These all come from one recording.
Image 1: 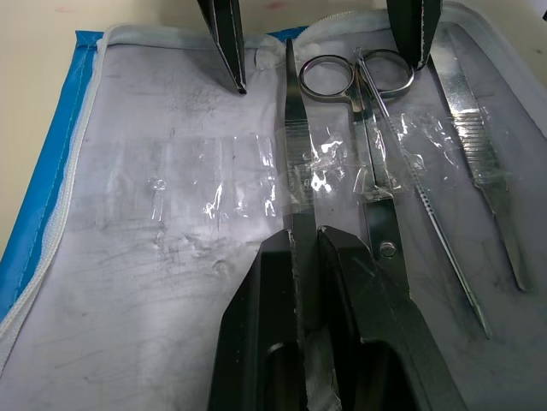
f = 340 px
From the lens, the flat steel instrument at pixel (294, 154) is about 119 mm away.
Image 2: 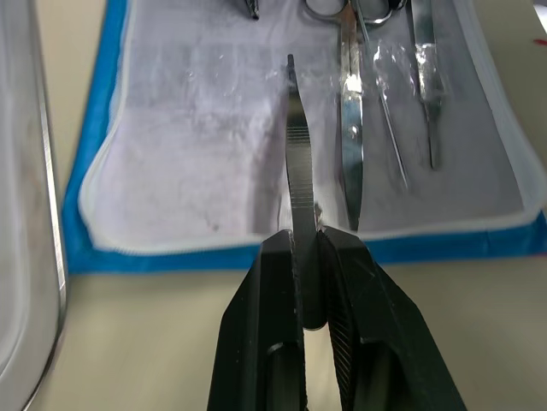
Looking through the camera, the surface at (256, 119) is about 151 mm away.
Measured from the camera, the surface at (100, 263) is 133 mm away.
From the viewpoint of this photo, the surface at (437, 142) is 146 mm away.
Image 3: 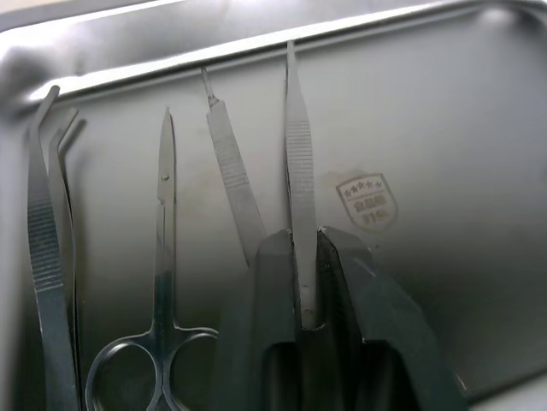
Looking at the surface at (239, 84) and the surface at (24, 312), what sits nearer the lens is the surface at (24, 312).
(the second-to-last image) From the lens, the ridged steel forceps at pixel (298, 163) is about 115 mm away.
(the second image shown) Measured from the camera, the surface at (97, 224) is 137 mm away.
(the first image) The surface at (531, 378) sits 87 mm from the camera.
